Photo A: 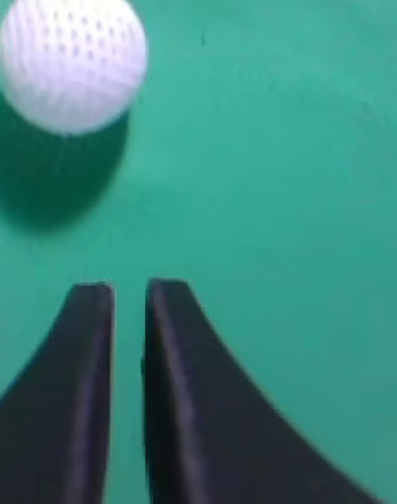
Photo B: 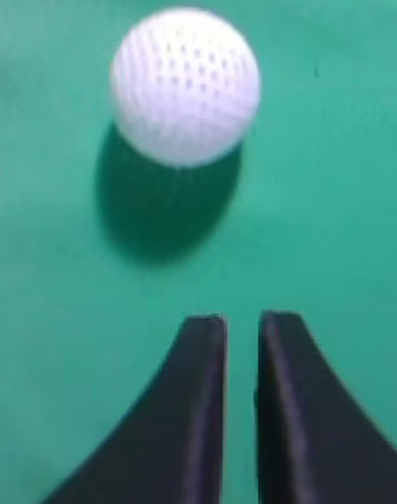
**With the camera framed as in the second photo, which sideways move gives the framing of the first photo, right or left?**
right

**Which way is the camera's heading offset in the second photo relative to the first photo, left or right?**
left

